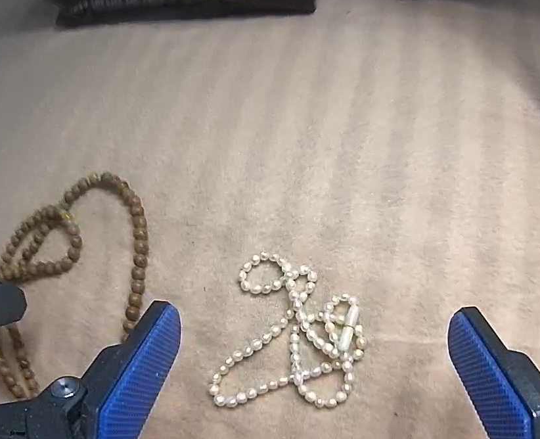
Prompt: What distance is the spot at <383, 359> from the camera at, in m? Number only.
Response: 0.145

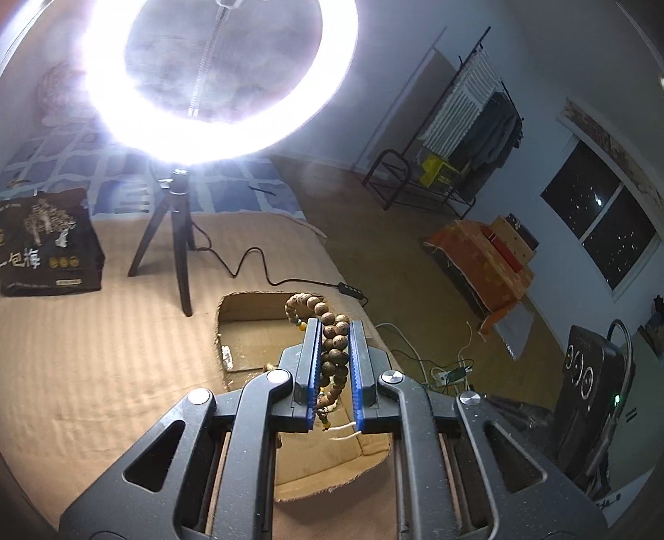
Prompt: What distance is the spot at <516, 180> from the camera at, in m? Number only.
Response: 2.329

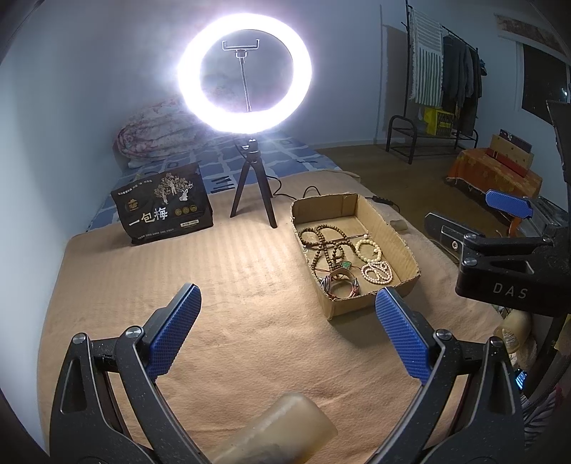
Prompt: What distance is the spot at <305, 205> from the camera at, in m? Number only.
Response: 0.487

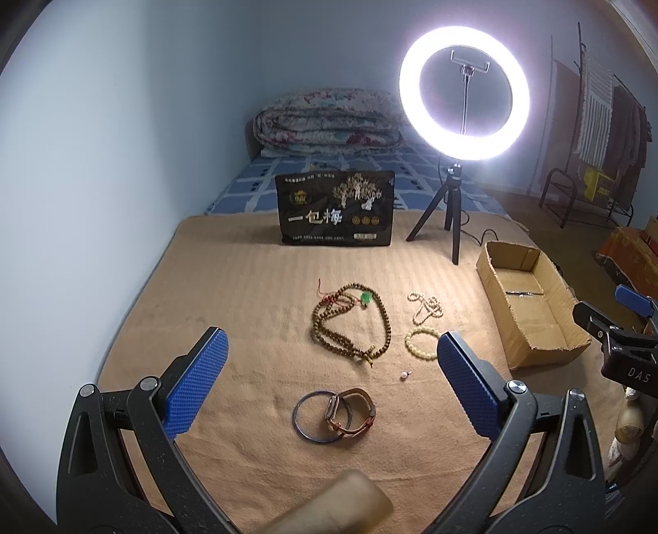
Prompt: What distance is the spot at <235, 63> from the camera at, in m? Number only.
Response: 0.768

